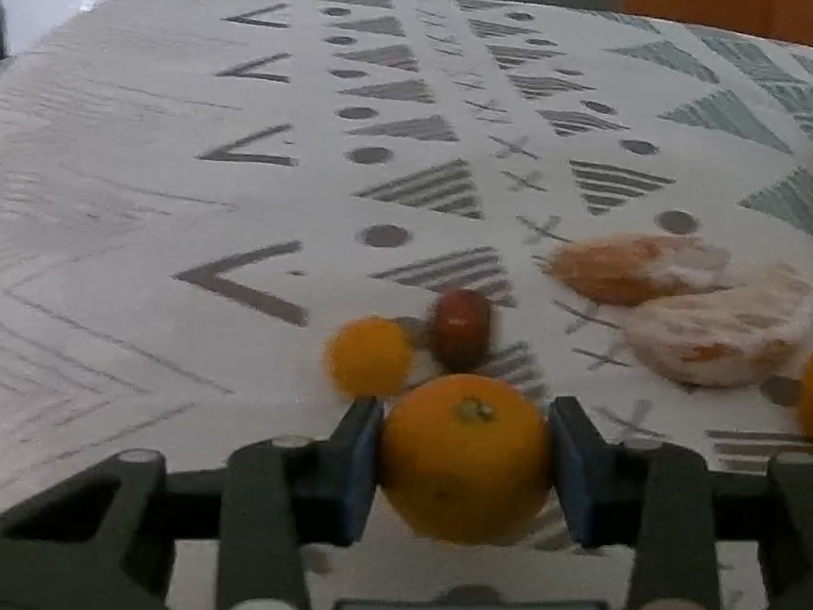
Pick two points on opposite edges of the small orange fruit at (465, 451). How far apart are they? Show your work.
Real span ≈ 3.4 cm
Edge pixels: (465, 374), (465, 543)
Span in pixels = 543 - 374 = 169 px
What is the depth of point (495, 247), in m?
0.268
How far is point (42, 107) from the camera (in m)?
0.311
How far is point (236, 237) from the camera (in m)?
0.248
